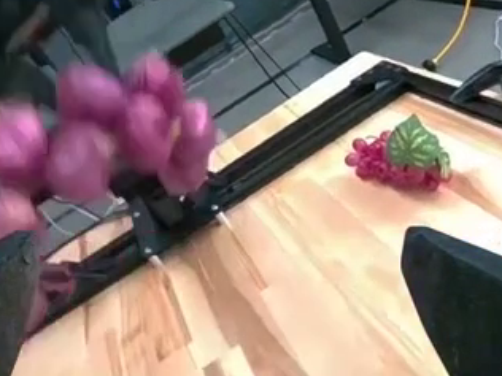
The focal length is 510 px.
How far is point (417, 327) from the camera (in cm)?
42.4
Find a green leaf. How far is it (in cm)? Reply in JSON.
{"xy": [412, 146], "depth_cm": 50.7}
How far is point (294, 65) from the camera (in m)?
3.163
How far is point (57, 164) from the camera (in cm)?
30.4
